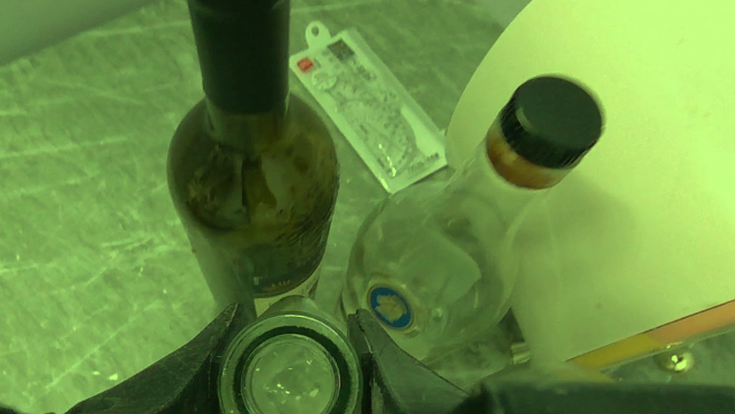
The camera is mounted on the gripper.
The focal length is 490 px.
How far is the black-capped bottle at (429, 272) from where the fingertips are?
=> 87mm.
